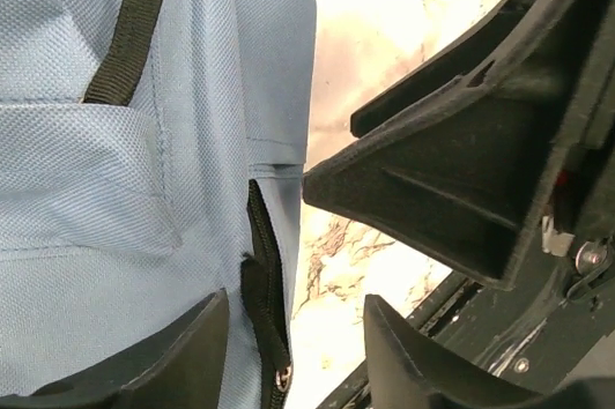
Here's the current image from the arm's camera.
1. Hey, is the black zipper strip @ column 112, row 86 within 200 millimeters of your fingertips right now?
yes
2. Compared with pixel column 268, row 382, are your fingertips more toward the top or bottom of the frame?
top
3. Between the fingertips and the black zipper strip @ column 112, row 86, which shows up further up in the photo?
the black zipper strip @ column 112, row 86
